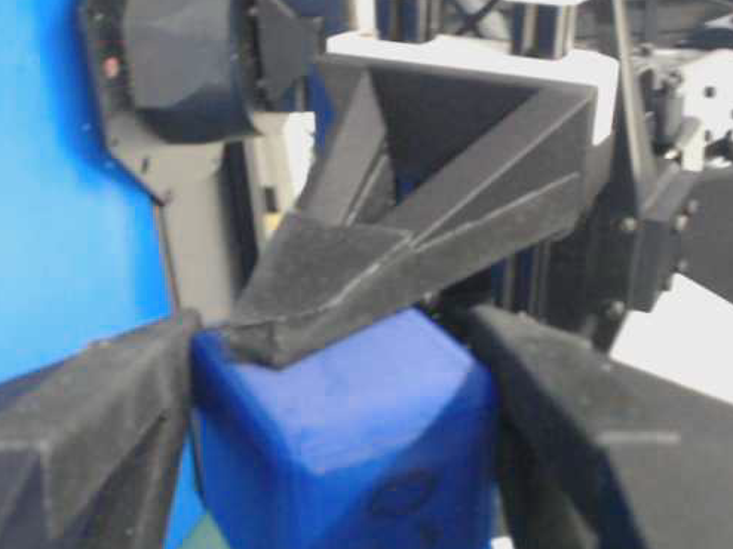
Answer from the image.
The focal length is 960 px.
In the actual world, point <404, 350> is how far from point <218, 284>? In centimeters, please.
Close to 61.0 cm.
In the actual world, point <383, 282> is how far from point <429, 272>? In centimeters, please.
Close to 1.3 cm.
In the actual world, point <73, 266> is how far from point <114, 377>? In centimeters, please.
Close to 46.6 cm.
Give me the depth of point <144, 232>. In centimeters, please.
It's roughly 62.9 cm from the lens.
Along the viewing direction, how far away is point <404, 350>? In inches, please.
About 5.5 in from the camera.
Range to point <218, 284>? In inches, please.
Looks like 29.0 in.
